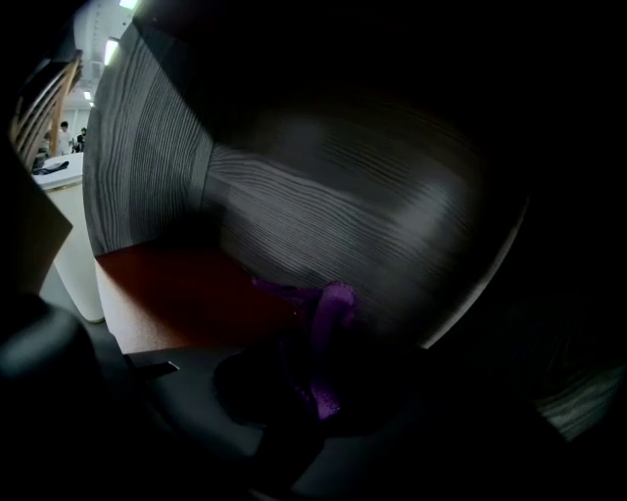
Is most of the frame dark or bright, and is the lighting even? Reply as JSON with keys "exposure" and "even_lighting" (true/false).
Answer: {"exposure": "dark", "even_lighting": false}
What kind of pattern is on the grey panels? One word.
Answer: Woodgrain
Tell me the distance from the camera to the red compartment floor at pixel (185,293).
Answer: 0.097 meters
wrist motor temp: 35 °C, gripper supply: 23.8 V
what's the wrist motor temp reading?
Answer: 35 °C
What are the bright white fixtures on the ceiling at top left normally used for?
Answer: They light up the room.
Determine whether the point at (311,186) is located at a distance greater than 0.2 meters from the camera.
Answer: no
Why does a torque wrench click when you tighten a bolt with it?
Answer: The click tells you the set torque has been reached.
